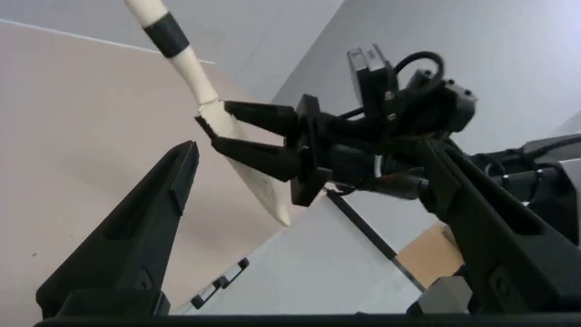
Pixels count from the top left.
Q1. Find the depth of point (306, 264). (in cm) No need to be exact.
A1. 171 cm

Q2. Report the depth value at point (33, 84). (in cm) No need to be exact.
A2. 45 cm

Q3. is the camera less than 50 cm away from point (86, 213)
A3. Yes

